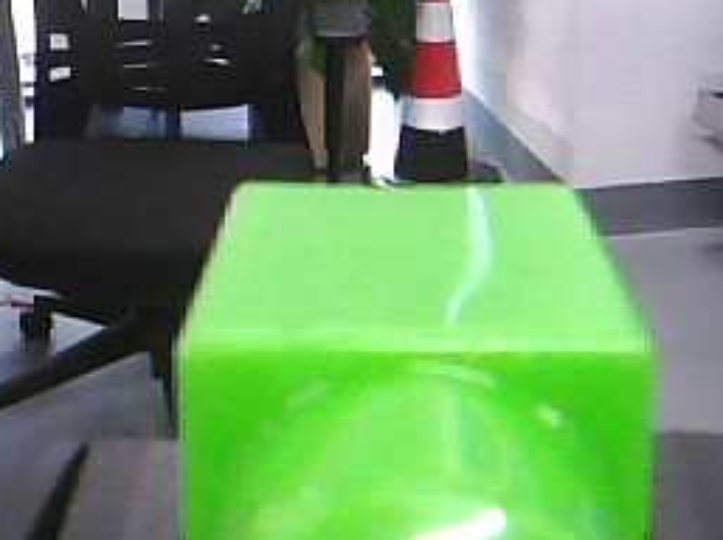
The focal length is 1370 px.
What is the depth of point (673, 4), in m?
2.637
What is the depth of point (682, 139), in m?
2.744
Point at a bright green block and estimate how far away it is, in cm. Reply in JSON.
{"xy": [417, 502], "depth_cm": 7.7}
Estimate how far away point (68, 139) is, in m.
2.185
